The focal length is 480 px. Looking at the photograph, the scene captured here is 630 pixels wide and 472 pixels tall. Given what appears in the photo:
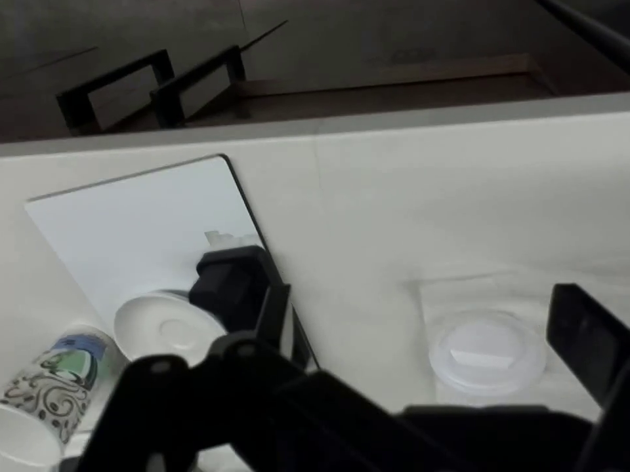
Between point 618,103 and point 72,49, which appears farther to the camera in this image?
point 72,49

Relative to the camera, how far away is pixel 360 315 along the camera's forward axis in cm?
42.6

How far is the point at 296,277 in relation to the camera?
41.7 cm

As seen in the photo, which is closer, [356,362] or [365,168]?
[365,168]

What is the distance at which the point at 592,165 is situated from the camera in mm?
310

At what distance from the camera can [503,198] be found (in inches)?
13.24

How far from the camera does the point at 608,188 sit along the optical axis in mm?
316

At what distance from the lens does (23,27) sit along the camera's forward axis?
1430mm

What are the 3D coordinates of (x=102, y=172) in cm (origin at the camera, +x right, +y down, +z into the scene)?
(-17.0, -5.1, 39.1)

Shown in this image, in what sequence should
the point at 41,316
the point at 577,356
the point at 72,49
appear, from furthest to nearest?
the point at 72,49, the point at 41,316, the point at 577,356

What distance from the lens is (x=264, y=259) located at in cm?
39.6

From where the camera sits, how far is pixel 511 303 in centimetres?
38.4

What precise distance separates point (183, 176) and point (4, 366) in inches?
15.32

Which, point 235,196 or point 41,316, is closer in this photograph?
point 235,196

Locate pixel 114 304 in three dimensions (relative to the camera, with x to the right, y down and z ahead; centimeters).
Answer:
(-19.5, 6.7, 47.6)

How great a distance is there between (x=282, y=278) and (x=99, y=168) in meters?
0.173

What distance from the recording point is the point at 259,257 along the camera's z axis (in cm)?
39.1

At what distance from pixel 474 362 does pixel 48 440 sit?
0.379 m

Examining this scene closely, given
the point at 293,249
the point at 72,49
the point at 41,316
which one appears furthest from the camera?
the point at 72,49

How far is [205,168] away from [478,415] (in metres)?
0.312

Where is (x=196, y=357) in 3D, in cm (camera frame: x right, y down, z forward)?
(-11.6, 11.9, 47.4)

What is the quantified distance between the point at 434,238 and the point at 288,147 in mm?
130

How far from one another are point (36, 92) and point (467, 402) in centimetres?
160.4
